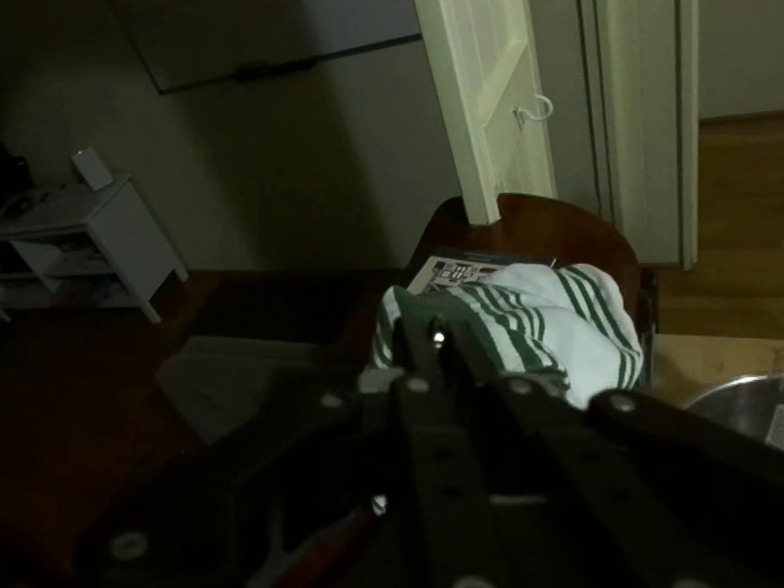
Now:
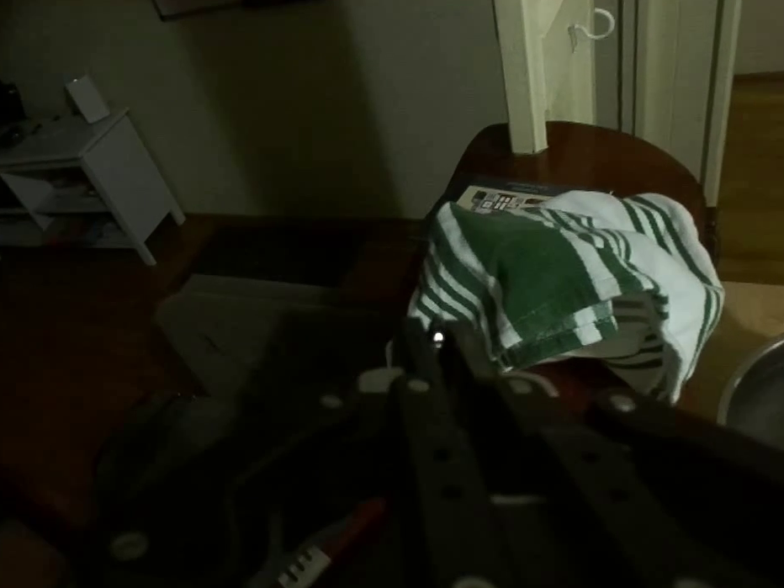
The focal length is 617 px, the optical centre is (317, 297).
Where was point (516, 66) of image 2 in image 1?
[464, 151]
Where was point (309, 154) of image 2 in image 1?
[304, 211]
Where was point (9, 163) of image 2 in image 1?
[19, 231]
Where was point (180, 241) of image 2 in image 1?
[184, 296]
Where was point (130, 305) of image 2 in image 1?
[136, 363]
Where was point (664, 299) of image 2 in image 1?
[563, 373]
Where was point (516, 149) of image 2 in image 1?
[472, 220]
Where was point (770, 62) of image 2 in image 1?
[741, 106]
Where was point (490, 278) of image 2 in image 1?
hidden
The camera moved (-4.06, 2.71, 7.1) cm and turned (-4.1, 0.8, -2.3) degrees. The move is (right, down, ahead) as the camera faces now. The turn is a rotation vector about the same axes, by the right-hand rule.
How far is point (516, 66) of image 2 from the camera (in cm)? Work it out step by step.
In image 1: (464, 151)
Lens distortion: small
Corrected for the turn = (464, 151) rotated by (4.1, -0.8, 2.3) degrees = (464, 110)
Parallax in x = 464 - 516 = -52 px
Pixels from centre = 464 - 317 = 147 px
Depth = (focal length × move right - pixels from centre × move ahead) / parallax = (617 × (-4.06) - 147 × 7.1) / (-52) = (-2505.02 - 1043.7) / (-52) = -3548.72 / (-52) = 68.2 cm
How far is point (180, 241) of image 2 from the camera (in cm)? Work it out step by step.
In image 1: (184, 296)
Lens distortion: small
Corrected for the turn = (184, 296) rotated by (4.1, -0.8, 2.3) degrees = (176, 246)
Parallax in y = 246 - 241 = 5 px, too small to triangulate
Estimated depth ≈ 290.1 cm
